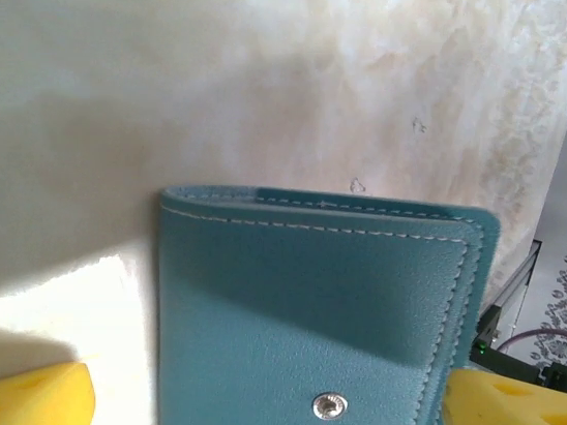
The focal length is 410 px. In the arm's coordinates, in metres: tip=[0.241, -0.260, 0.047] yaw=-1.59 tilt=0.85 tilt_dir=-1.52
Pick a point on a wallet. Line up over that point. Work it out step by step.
Wallet: at (319, 312)
Spot straight below the gripper: (237, 366)
Error right in the picture ≈ 0.014 m
Error up in the picture ≈ 0.015 m
Picture right, in the arm's axes = (cos(yaw), sin(yaw)) = (cos(-1.59), sin(-1.59)) = (-0.019, -1.000)
Picture up, in the arm's axes = (-sin(yaw), cos(yaw)) = (1.000, -0.019)
Move = error right * picture right + error up * picture up = 0.014 * (-0.019, -1.000) + 0.015 * (1.000, -0.019) = (0.015, -0.014) m
New position = tip + move = (0.241, -0.260) + (0.015, -0.014) = (0.256, -0.274) m
Length of the move = sqrt(0.015^2 + (-0.014)^2) = 0.021 m
Lined up already (within 0.02 m)? 0.021 >= 0.02, so no
